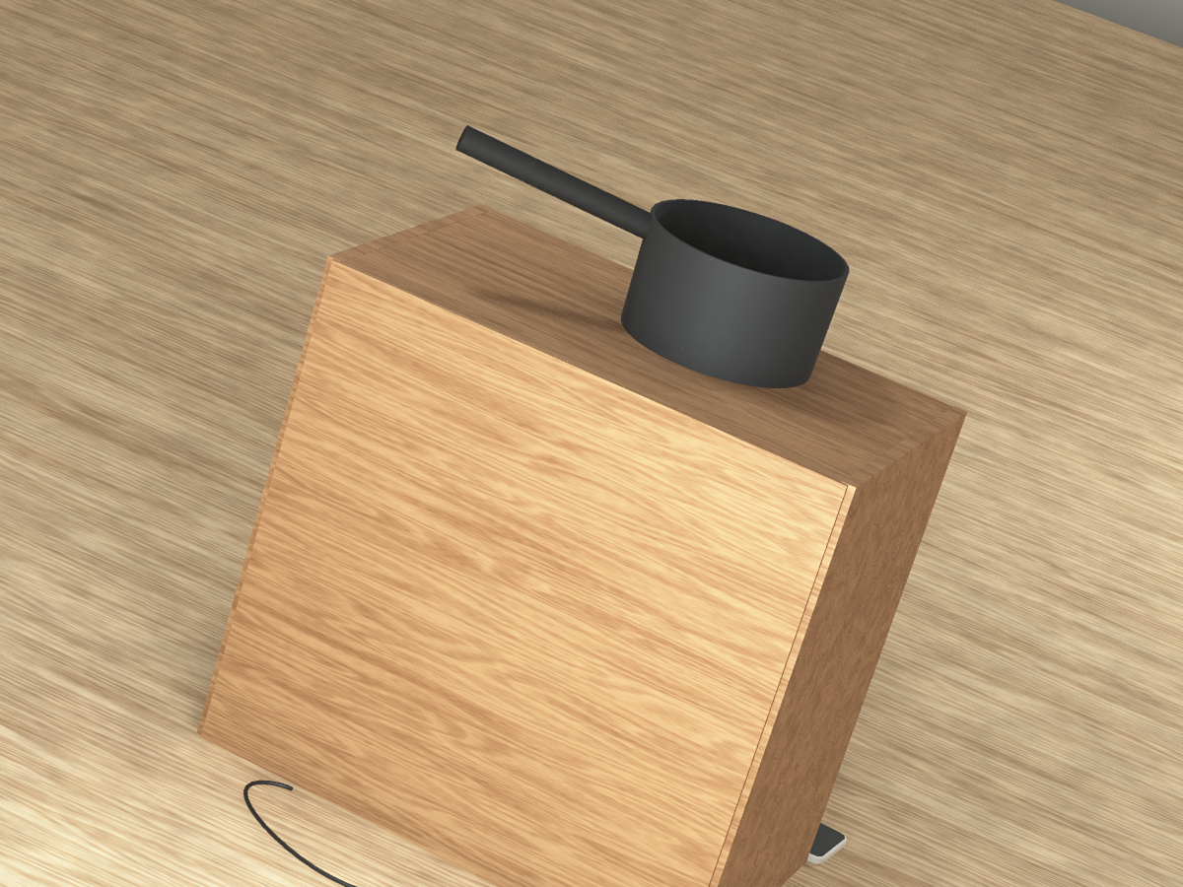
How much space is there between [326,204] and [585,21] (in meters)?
1.479

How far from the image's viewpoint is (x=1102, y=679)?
3395 mm

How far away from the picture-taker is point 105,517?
3.040 m

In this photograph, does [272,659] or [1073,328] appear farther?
[1073,328]

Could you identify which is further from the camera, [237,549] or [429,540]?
[237,549]

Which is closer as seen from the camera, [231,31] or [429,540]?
[429,540]

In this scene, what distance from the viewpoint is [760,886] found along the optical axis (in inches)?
104.95

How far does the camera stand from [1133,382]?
445.2 centimetres

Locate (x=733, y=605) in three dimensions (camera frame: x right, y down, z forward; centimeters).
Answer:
(11.1, 12.6, 245.5)

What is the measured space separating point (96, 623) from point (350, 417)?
408mm

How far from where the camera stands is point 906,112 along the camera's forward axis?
18.306ft

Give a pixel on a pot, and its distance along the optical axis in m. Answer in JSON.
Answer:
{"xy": [702, 289], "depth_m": 2.518}

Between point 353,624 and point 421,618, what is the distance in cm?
6.4

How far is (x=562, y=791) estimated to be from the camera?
255.4 centimetres

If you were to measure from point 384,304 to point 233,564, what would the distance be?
58.0 cm

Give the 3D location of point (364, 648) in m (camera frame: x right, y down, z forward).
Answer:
(-0.187, 0.169, 2.601)

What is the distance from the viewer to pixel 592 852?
2554 mm

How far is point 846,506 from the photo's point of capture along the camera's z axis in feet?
7.881
